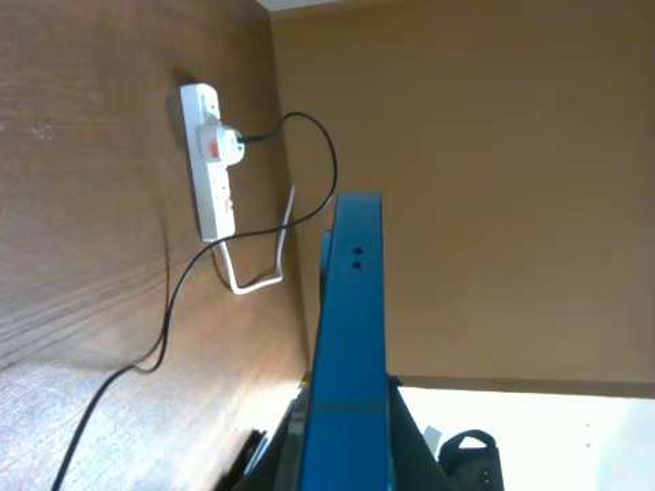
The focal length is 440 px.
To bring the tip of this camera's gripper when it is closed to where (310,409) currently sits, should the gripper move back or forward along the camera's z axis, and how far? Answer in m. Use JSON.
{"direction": "back", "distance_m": 0.020}

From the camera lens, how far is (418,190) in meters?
0.904

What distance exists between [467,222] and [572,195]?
207mm

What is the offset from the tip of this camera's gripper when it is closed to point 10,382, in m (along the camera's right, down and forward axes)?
(-0.237, 0.066, 0.244)

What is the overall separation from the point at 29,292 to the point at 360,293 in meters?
0.357

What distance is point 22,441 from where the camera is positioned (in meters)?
0.346

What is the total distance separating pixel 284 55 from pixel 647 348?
0.965 m

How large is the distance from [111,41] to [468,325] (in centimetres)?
80.6

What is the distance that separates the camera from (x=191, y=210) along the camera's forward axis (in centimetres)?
59.3

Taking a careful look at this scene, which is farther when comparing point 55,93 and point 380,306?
point 55,93

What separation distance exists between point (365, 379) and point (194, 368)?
550mm

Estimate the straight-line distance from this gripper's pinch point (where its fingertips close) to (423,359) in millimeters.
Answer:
950

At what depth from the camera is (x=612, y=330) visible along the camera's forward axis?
86.4 cm

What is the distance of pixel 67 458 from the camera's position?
0.384m

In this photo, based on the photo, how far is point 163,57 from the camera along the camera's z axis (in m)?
0.547

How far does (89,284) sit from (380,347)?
0.402m

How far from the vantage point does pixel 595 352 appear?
883 mm

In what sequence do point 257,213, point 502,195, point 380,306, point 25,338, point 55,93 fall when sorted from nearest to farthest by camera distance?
1. point 380,306
2. point 25,338
3. point 55,93
4. point 257,213
5. point 502,195

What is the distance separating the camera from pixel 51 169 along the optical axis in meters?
0.385

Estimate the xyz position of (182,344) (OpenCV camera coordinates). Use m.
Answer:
(-0.177, 0.121, 0.556)

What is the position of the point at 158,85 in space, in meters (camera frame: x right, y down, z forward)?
(-0.198, -0.189, 0.538)

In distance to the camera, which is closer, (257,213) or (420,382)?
(257,213)

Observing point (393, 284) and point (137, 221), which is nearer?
point (137, 221)

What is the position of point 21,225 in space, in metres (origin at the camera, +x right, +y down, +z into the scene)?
(-0.233, -0.015, 0.354)

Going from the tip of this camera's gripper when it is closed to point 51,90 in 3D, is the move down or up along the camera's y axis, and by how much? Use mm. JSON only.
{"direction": "up", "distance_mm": 164}

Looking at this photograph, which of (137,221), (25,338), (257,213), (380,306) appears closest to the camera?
(380,306)

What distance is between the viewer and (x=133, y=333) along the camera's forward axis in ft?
1.541
